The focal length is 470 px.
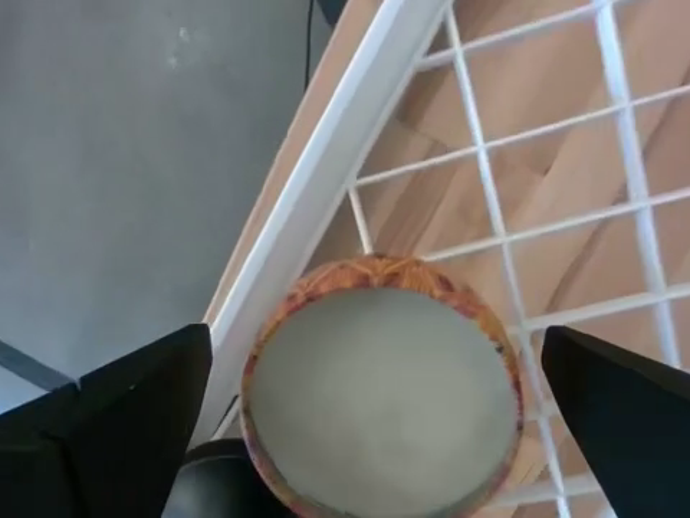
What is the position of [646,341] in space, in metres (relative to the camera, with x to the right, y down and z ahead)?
(0.170, 0.047, 0.264)

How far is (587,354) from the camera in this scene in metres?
0.095

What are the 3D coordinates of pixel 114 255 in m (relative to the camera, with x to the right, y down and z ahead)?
(-0.598, -0.009, 1.192)

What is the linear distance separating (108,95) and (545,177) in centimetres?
116.6

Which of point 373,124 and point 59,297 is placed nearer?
point 373,124

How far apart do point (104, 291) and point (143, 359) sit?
1280 millimetres

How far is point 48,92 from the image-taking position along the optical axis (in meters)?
1.145

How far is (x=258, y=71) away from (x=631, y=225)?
0.980 m

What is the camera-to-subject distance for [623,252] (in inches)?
10.12

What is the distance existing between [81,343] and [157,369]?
137.3cm

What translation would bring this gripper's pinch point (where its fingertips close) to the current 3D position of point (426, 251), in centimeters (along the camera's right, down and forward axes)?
(3.8, -2.5, 15.9)

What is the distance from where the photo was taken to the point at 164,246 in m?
1.169

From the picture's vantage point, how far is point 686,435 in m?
0.072

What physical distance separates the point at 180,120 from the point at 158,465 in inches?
45.37

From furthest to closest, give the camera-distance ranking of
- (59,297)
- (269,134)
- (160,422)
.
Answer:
(59,297), (269,134), (160,422)

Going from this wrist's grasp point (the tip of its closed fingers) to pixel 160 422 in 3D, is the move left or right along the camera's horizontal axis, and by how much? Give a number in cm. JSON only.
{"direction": "left", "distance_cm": 4.1}

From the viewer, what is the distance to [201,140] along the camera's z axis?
1.112 metres

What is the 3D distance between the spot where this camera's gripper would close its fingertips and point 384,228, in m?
0.165

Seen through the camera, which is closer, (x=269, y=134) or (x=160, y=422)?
(x=160, y=422)

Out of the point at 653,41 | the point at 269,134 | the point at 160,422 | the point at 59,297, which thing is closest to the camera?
the point at 160,422

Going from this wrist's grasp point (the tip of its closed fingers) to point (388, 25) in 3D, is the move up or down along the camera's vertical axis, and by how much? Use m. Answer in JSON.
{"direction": "up", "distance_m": 0.137}

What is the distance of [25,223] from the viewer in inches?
47.69

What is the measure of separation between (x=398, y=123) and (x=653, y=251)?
0.511 feet

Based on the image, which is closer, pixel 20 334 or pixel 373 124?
pixel 373 124

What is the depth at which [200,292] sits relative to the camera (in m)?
1.177

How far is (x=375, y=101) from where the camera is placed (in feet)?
0.825

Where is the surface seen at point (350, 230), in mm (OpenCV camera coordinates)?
(3, -16, 271)
